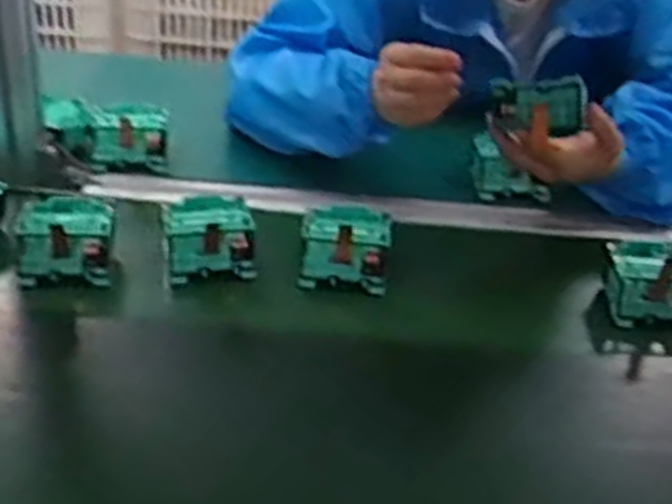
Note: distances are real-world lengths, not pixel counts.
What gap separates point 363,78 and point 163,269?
9.92 inches

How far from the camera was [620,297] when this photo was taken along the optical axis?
2.490 ft

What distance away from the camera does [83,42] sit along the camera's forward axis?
1685 mm

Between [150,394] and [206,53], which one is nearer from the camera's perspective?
[150,394]

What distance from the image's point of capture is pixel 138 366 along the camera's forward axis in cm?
71.2

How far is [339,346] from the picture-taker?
0.726 metres

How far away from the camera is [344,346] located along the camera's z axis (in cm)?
72.7

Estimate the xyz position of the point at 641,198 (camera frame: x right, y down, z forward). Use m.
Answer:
(0.285, -0.050, 0.867)

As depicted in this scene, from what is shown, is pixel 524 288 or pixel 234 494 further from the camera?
pixel 524 288

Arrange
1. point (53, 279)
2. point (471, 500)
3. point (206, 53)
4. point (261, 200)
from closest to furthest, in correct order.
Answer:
point (471, 500)
point (53, 279)
point (261, 200)
point (206, 53)

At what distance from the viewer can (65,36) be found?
5.514 feet

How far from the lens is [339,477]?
27.74 inches

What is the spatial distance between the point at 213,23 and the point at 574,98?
1.034 meters

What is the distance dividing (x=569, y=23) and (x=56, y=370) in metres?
0.603

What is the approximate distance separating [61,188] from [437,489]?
1.453 ft

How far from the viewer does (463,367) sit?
0.724m

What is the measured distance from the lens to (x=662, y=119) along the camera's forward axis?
0.872 meters

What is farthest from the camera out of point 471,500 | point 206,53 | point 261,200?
point 206,53

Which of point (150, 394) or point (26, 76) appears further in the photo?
point (26, 76)

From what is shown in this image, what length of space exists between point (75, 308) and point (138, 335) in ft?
0.231

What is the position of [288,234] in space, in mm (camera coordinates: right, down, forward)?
(-39, -15, 778)

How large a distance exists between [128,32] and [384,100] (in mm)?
990

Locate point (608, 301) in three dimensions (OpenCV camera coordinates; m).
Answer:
(0.225, 0.041, 0.771)
